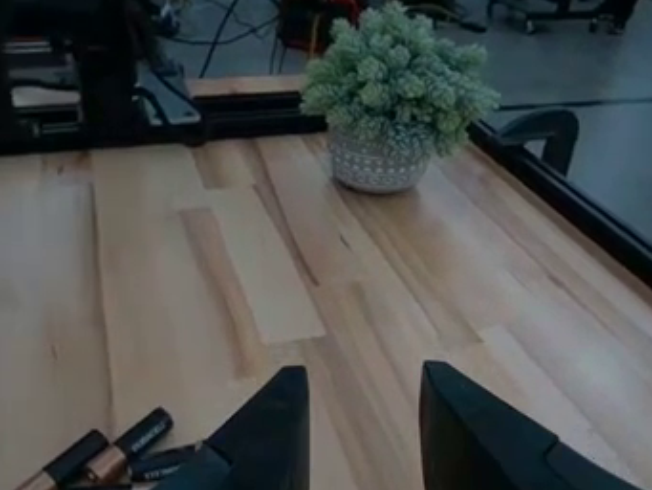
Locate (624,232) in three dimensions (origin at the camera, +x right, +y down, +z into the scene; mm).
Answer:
(233, -9, 503)

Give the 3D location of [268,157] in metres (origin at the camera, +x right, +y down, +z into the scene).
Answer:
(-0.056, -0.082, 0.603)

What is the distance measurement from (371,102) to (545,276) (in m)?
0.184

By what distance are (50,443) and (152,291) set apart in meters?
0.132

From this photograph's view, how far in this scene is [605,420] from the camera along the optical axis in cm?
35.3

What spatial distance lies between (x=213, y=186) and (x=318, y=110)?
0.112m

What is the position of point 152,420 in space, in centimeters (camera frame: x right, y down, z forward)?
(-8.9, 8.9, 30.9)

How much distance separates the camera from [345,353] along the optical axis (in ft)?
1.252

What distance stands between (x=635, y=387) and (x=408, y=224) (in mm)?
210

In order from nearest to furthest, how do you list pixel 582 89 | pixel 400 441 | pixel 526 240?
pixel 400 441 < pixel 526 240 < pixel 582 89

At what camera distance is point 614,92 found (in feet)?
11.348

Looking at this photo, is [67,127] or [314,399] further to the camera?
[67,127]

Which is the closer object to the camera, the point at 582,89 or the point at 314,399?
the point at 314,399

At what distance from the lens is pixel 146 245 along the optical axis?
461 mm

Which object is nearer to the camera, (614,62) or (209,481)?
(209,481)

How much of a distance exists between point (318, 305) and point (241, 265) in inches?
2.72

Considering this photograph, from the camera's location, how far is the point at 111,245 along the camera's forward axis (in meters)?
0.457

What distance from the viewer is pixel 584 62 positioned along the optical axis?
3899 millimetres

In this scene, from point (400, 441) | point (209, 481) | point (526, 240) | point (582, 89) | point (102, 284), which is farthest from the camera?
point (582, 89)

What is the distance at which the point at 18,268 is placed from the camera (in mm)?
422

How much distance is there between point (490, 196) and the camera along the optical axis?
57.3cm

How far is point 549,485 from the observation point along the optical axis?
0.211 feet

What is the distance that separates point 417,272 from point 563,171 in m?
0.292
